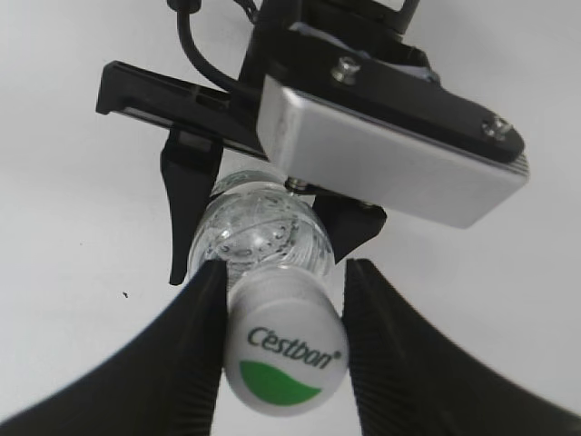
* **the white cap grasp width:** 0.029 m
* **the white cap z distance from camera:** 0.106 m
